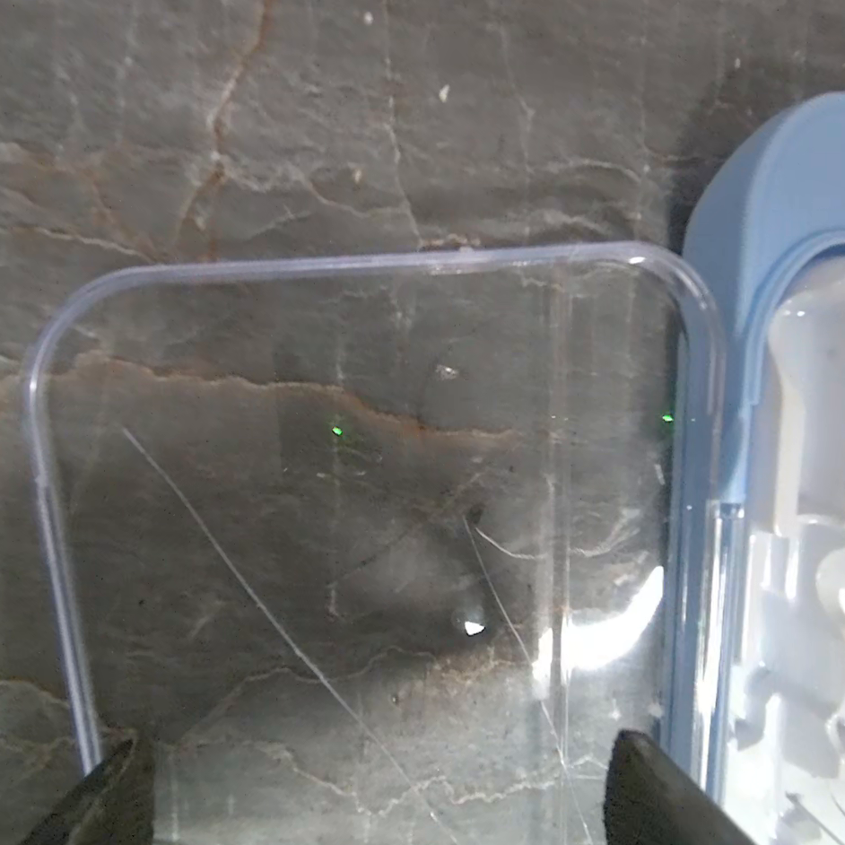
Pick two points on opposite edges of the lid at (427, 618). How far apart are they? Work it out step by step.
Actual size ≈ 11.0 cm
Edge pixels: (57, 618), (704, 618)
Size in pixels = 704 − 57 = 647 px
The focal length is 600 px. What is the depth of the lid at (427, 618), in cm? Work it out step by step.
Depth = focal length × actual size ÷ size in pixels = 600 × 11.0 ÷ 647 = 10.2 cm
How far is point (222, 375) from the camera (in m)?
0.091
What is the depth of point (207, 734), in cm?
10.0
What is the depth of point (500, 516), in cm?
10.9
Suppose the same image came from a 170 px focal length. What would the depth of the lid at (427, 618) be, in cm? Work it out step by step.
Depth = focal length × actual size ÷ size in pixels = 170 × 11.0 ÷ 647 = 2.9 cm
